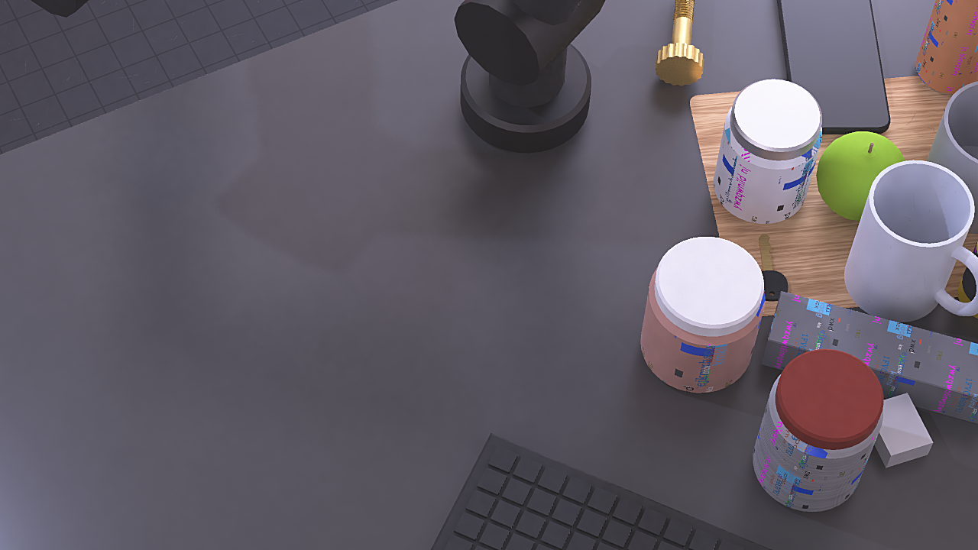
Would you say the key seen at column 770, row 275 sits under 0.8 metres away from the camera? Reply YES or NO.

NO

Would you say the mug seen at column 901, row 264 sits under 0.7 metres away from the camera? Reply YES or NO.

NO

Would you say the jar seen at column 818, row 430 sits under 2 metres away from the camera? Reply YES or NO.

YES

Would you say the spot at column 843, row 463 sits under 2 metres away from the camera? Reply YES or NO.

YES

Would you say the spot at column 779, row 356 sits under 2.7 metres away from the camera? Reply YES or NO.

YES

